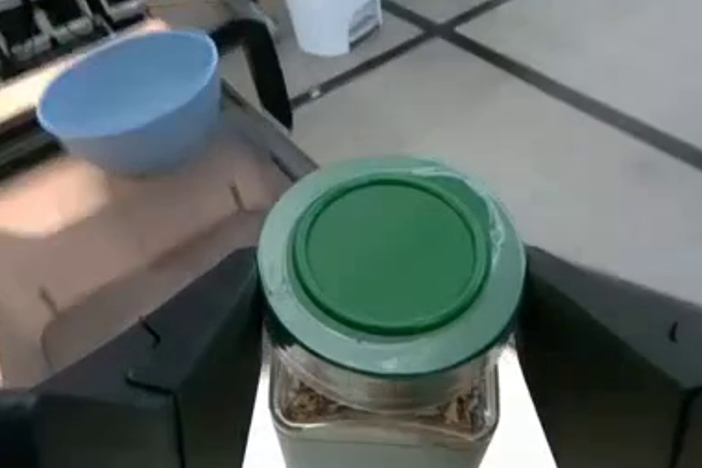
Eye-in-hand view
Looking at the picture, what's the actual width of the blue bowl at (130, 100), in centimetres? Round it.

roughly 14 centimetres

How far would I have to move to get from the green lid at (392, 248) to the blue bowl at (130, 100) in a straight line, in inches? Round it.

Estimated: 19 inches.

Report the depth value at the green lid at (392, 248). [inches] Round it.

Maybe 4 inches.

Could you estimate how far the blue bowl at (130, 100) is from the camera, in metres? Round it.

Its depth is about 0.53 metres.

